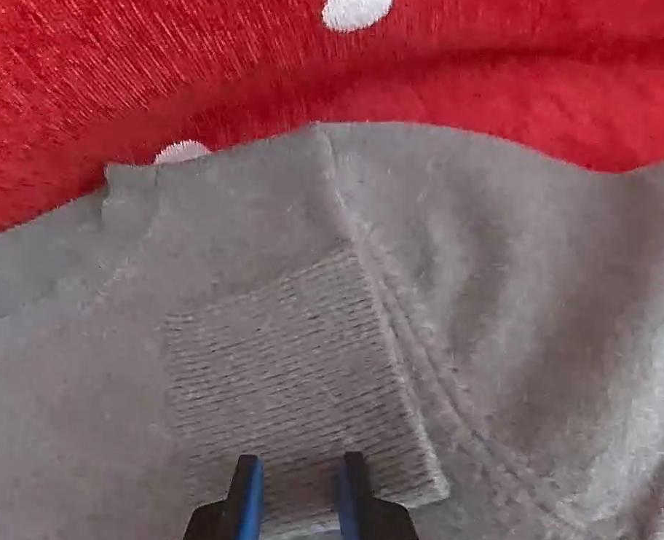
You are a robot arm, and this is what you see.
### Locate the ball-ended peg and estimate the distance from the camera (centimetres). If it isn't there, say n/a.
n/a

### Give a pixel on the sweater, and its distance along the optical axis in centimetres. If it isn't there, say n/a.
column 566, row 297, 14 cm

